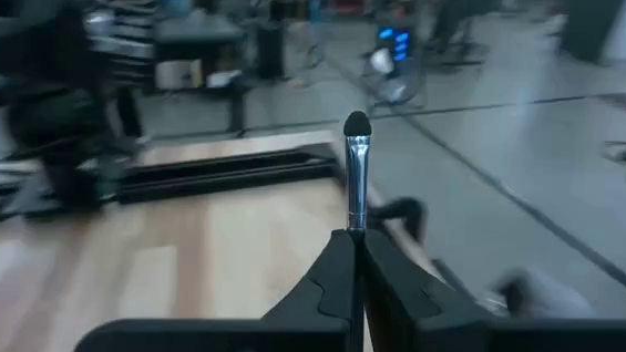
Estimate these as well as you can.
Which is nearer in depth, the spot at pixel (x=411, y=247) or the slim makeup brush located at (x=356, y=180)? slim makeup brush located at (x=356, y=180)
